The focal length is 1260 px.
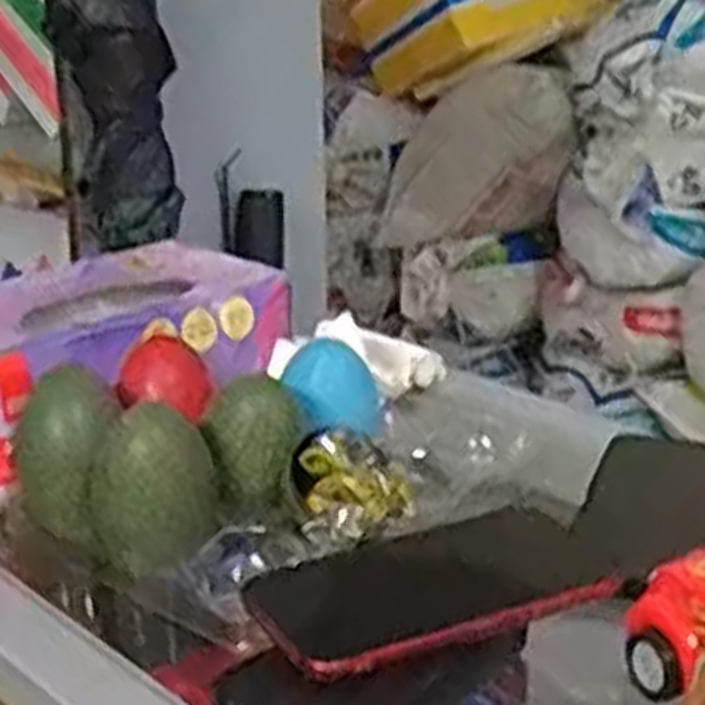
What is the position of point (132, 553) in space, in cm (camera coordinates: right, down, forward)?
(-10.7, 9.7, 60.4)

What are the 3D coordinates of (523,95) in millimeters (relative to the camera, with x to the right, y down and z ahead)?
(306, -463, 2304)

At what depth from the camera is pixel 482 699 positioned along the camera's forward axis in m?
0.739

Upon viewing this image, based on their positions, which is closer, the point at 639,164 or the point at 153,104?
the point at 153,104

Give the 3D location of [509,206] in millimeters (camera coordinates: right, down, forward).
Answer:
(297, -276, 2423)

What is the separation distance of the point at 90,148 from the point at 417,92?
182.7 cm

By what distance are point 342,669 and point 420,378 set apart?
39.1cm

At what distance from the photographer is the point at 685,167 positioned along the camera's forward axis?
2.229m

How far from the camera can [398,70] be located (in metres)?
2.591

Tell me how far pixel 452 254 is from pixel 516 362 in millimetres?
255

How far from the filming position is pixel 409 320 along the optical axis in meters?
2.616

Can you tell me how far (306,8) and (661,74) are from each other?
4.442 ft

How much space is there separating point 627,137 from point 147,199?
1.481 meters

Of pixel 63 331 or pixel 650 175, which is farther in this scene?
pixel 650 175

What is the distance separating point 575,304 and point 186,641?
184.0cm

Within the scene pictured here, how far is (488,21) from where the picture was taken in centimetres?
246.4

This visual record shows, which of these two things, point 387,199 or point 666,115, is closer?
point 666,115

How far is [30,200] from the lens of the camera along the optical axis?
1.214 m

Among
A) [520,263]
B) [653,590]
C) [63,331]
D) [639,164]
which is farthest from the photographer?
[520,263]

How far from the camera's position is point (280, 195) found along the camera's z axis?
0.975 metres

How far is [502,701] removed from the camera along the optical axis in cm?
74.4

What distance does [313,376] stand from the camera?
2.202ft

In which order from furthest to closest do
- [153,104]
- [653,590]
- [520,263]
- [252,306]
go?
[520,263], [153,104], [252,306], [653,590]
